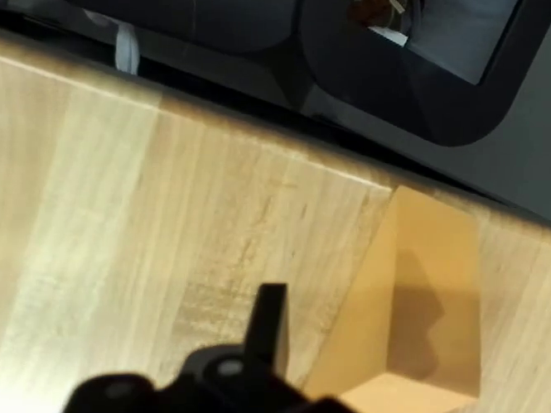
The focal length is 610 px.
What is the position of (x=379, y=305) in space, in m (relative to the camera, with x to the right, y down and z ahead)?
(0.035, 0.034, 0.202)

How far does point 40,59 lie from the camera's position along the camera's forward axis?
19.8cm

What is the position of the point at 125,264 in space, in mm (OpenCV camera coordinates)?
(-51, 20, 215)

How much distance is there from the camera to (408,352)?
18.9 cm

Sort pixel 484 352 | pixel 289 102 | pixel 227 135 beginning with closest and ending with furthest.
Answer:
pixel 227 135 → pixel 484 352 → pixel 289 102

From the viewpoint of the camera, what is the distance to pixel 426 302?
20.0 cm

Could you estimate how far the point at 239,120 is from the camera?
0.702ft

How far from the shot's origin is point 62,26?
0.865 metres

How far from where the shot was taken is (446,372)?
19.0 centimetres

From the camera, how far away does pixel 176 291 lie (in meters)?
0.221

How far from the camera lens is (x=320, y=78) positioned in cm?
66.1

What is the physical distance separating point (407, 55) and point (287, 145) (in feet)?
1.654

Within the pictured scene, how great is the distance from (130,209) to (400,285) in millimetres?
94

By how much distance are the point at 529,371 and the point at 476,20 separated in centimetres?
63.3

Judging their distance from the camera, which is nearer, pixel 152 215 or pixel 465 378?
pixel 465 378

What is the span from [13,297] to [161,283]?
0.156 ft

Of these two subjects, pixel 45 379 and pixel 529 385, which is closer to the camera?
pixel 45 379

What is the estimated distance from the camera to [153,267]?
217 mm

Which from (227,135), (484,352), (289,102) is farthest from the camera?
(289,102)

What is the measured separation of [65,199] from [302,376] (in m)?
0.109

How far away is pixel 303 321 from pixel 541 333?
0.345 ft

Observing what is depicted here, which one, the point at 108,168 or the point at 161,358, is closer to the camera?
the point at 108,168

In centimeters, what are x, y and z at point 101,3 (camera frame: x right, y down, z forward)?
(-16.3, -19.2, 61.2)
